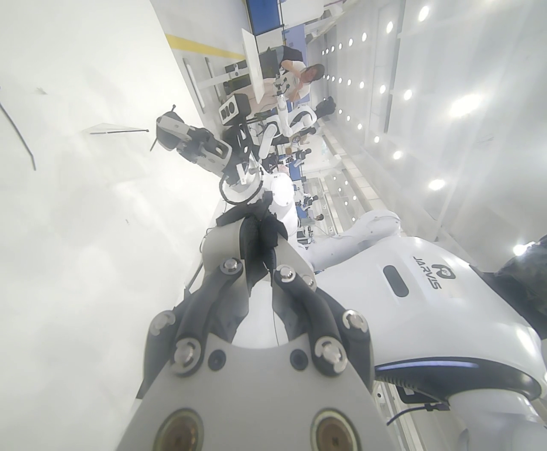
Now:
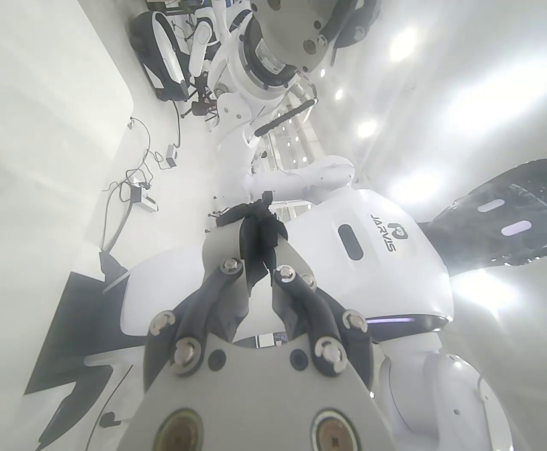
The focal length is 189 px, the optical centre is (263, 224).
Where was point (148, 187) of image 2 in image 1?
hidden
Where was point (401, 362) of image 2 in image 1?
[477, 425]
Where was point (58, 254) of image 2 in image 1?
[180, 274]
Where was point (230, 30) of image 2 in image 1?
[291, 126]
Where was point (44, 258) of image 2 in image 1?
[174, 275]
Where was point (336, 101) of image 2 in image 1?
[394, 160]
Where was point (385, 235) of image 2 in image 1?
[429, 274]
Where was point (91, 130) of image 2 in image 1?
[204, 201]
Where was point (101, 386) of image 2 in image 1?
hidden
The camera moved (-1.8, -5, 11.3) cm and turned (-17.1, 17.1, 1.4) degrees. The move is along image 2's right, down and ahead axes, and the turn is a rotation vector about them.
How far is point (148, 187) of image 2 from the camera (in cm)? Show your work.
Match in image 1: hidden, so can't triangulate
Estimated depth ≈ 170.6 cm
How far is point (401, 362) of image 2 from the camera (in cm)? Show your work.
Match in image 1: (477, 425)
Lens distortion: small
Without the rotation = (477, 425) rotated by (17.1, -17.1, -1.4) degrees = (357, 304)
Parallax in y = 304 - 362 = -58 px
Pixels from centre = 304 - 224 = 80 px
Depth = (focal length · move down - pixels from centre · move ahead) / parallax = (189 · (-5) - 80 · 11.3) / (-58) = (-945 - 904) / (-58) = -1849 / (-58) = 31.9 cm
